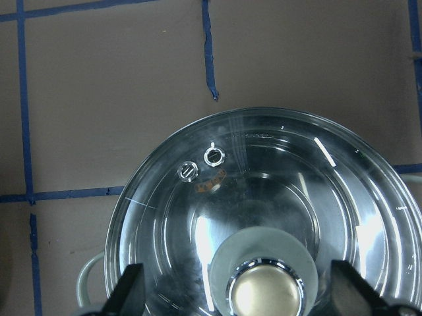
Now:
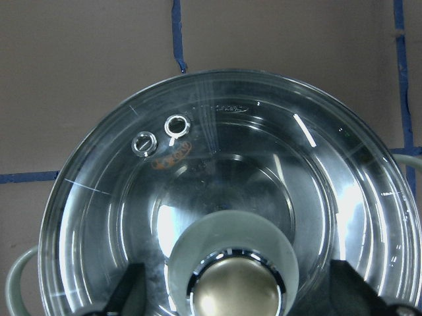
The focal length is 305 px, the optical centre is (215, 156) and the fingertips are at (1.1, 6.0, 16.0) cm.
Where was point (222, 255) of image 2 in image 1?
[254, 263]
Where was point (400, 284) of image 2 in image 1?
[413, 290]
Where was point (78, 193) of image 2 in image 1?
[133, 210]
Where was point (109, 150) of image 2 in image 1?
[157, 174]
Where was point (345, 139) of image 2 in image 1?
[360, 163]
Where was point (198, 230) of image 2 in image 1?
[233, 243]
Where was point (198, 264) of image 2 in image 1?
[234, 271]
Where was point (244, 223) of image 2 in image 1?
[271, 237]
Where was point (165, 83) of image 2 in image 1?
[203, 120]
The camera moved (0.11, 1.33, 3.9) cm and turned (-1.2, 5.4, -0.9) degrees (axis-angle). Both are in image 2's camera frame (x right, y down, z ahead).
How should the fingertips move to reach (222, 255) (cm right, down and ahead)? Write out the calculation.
In image 1: (254, 263)
Lens distortion: small
Corrected for the turn = (254, 263) rotated by (1.2, -5.4, 0.9) degrees = (223, 255)
Parallax in x = 223 - 222 = 1 px, too small to triangulate
Estimated depth ≈ 13.6 cm
Right of the camera = (x - centre x) × depth / focal length = (222 - 215) × 13.6 / 305 = 0.3 cm
Down from the camera = (y - centre y) × depth / focal length = (255 - 156) × 13.6 / 305 = 4.4 cm
Offset = (right, down, depth) - fingertips = (0.3, 4.4, 13.6) - (1.1, 6.0, 16.0) = (-0.8, -1.6, -2.4) cm
Between the fingers? maybe
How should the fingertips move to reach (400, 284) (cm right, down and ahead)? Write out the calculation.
In image 1: (413, 290)
Lens distortion: small
Corrected for the turn = (413, 290) rotated by (1.2, -5.4, 0.9) degrees = (371, 278)
Parallax in x = 371 - 400 = -29 px
Pixels from centre = 371 - 215 = 156 px
Depth = (focal length × move right - pixels from centre × move ahead) / parallax = (305 × 0.11 - 156 × 3.9) / (-29) = (33.55 - 608.4) / (-29) = -574.85 / (-29) = 19.8 cm
Right of the camera = (x - centre x) × depth / focal length = (400 - 215) × 19.8 / 305 = 12.0 cm
Down from the camera = (y - centre y) × depth / focal length = (284 - 156) × 19.8 / 305 = 8.3 cm
Offset = (right, down, depth) - fingertips = (12.0, 8.3, 19.8) - (1.1, 6.0, 16.0) = (10.9, 2.3, 3.8) cm
Between the fingers? no
